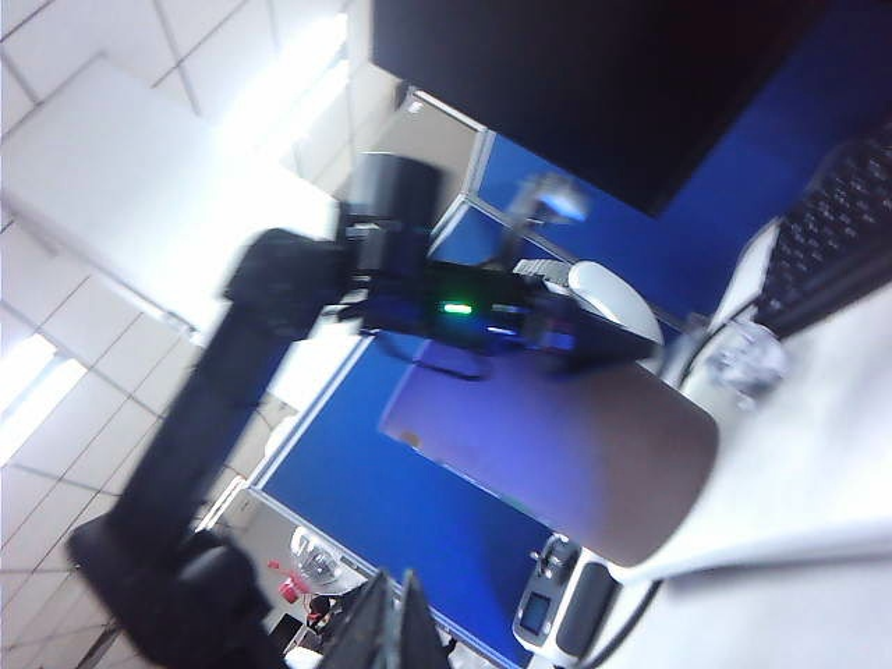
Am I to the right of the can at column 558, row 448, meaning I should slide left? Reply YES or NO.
NO
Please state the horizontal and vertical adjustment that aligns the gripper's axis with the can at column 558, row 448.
8.7 centimetres right, 27.1 centimetres down
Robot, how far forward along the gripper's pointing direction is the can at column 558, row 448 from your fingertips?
33.4 centimetres
